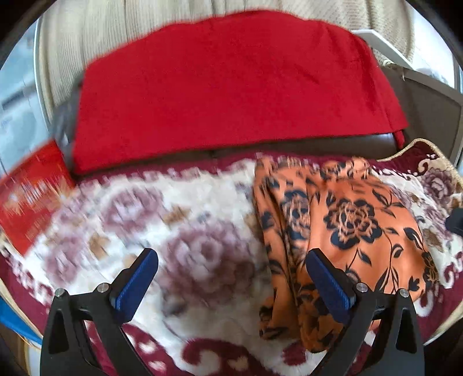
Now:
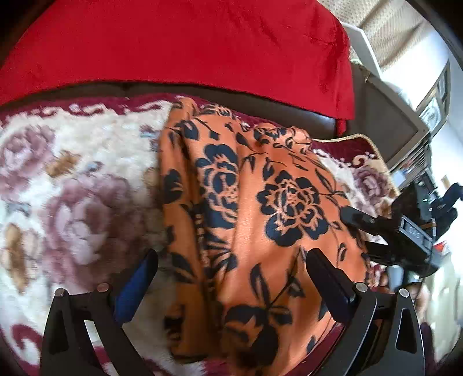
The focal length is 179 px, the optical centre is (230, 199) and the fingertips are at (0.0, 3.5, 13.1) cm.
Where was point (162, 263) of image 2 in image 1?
[262, 275]
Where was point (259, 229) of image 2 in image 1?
[326, 239]
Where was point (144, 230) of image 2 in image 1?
[249, 255]
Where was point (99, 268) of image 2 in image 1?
[214, 283]
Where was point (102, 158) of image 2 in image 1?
[209, 209]
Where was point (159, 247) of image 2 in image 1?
[260, 265]
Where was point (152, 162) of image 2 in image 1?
[249, 209]
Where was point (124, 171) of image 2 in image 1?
[229, 217]
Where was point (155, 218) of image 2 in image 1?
[257, 247]
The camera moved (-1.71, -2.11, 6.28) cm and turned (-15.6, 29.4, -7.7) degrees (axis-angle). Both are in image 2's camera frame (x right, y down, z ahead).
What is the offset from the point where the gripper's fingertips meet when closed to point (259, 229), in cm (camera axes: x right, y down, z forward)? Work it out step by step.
In image 1: (326, 239)
Lens distortion: too large to triangulate
Depth: about 11.3 cm
Right of the camera = (x - centre x) * depth / focal length = (259 - 230) * 11.3 / 179 = 1.8 cm
Down from the camera = (y - centre y) * depth / focal length = (229 - 199) * 11.3 / 179 = 1.9 cm
From the fingertips = (right, down, depth) - fingertips = (1.8, 1.9, 11.3) - (0.0, 3.5, 13.1) = (1.8, -1.6, -1.8) cm
Between the fingers? no
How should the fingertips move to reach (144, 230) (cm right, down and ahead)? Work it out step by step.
In image 1: (249, 255)
Lens distortion: small
With the camera's turn undone = (249, 255) rotated by (15.6, -29.4, 7.7) degrees = (149, 202)
Disparity in y = 202 - 230 = -28 px
Pixels from centre = 202 - 199 = 3 px
Depth = (focal length * move down - pixels from centre * move ahead) / disparity = (179 * (-2.11) - 3 * 6.28) / (-28) = (-377.69 - 18.84) / (-28) = -396.53 / (-28) = 14.2 cm
Right of the camera: about -7.5 cm
Down from the camera: about 2.8 cm
From the fingertips = (right, down, depth) - fingertips = (-7.5, 2.8, 14.2) - (0.0, 3.5, 13.1) = (-7.5, -0.7, 1.1) cm
Between the fingers? no
